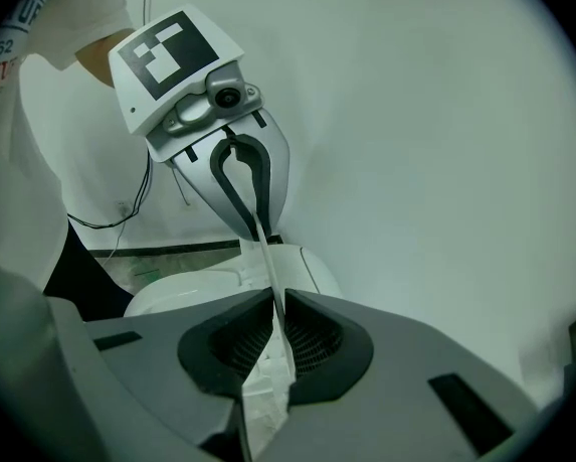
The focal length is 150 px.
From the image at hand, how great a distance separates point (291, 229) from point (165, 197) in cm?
74.5

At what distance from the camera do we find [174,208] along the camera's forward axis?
632 mm

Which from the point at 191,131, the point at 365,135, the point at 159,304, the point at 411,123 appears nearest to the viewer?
the point at 191,131

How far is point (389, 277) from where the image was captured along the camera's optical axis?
454 millimetres

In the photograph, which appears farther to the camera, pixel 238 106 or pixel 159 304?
pixel 159 304

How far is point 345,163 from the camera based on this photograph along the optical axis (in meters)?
0.552

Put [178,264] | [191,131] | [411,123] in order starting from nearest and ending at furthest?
[191,131]
[411,123]
[178,264]

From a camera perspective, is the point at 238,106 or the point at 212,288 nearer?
the point at 238,106

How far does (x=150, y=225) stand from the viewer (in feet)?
2.072

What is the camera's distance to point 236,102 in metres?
0.090

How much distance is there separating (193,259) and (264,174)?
0.970 meters

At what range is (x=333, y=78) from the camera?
1.366ft

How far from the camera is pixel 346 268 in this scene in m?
0.626

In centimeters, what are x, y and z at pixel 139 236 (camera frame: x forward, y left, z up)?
(63.6, 82.2, -4.8)

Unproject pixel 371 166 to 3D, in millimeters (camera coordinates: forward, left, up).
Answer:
(459, -288, 214)

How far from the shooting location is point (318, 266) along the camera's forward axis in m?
0.418

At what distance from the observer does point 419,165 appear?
32.1 cm

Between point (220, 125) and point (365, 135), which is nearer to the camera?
point (220, 125)

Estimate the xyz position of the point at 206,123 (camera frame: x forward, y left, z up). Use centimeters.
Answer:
(9.4, 6.5, 8.5)

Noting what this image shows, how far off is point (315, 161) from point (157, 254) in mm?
1079

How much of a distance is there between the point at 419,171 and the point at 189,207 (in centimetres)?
91.8

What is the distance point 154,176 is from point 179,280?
43.6cm

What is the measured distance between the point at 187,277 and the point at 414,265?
0.708 metres
